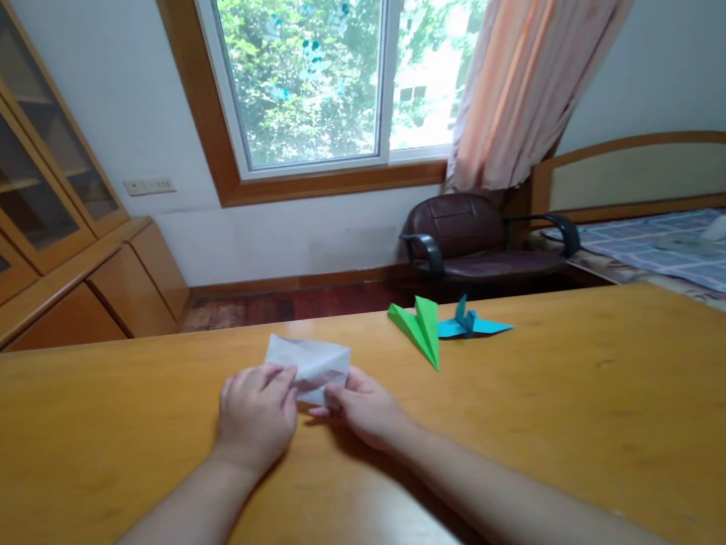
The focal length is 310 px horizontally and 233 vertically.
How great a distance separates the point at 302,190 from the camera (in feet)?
5.432

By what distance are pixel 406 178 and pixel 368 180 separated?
0.213 metres

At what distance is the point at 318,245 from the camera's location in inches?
73.75

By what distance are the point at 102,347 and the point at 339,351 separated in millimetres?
436

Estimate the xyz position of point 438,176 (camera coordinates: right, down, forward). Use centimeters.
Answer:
(36.6, -66.7, 188.5)

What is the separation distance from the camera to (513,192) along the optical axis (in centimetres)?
197.9

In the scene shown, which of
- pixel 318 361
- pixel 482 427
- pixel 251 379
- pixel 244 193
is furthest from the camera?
pixel 244 193

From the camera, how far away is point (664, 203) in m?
2.073

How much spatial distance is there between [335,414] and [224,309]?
1.625 metres

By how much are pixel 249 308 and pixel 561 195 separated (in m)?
1.859

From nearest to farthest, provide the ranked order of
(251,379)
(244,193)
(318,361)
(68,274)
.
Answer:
(251,379), (318,361), (68,274), (244,193)

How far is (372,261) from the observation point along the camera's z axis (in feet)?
6.720

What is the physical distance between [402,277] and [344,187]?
0.753 metres

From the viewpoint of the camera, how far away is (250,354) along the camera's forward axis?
46.5 cm

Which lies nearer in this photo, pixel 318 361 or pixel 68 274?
pixel 318 361

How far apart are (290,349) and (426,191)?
5.703 feet

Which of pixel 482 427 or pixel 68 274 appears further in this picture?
pixel 68 274

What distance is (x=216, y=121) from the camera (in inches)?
53.27

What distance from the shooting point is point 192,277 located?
5.918 feet

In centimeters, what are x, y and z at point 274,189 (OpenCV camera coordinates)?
(-45.8, -56.4, 159.5)

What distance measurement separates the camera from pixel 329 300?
183.5 cm

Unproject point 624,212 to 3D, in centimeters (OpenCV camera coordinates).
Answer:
(130.0, -39.2, 205.5)

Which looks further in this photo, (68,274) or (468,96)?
(468,96)
